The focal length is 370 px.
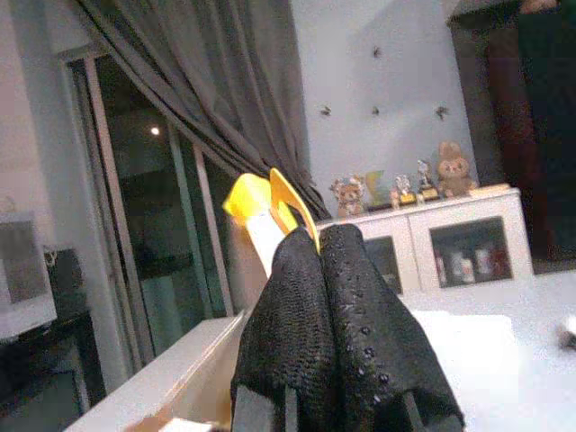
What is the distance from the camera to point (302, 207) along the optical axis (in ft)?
0.35

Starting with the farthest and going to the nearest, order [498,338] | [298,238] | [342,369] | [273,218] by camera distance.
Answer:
[498,338], [273,218], [298,238], [342,369]

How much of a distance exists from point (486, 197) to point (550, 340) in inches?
30.19

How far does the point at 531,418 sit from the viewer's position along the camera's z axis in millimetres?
360

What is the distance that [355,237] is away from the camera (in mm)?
91

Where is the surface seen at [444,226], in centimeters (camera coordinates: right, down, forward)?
(51.2, 4.7, 121.0)

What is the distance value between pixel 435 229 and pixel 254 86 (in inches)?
36.24

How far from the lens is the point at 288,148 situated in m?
1.52

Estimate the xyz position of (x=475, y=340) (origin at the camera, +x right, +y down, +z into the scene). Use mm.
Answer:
(248, 173, 484)

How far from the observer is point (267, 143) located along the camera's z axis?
5.112ft

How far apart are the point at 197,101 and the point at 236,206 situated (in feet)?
5.12

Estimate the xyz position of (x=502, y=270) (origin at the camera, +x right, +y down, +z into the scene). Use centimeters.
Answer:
(71.3, 19.7, 121.4)

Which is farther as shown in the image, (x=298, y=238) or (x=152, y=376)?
(x=152, y=376)

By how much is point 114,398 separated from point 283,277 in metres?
0.70

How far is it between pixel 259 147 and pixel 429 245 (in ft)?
2.63

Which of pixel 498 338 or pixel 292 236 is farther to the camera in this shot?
pixel 498 338

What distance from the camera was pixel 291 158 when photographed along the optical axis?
5.009ft

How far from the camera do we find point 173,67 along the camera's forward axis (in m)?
1.60

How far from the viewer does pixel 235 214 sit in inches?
5.54

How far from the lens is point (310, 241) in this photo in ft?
0.29

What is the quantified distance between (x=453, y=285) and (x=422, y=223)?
25.0 cm

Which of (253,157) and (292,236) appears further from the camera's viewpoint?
(253,157)

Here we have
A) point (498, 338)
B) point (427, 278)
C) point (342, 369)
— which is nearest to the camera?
point (342, 369)
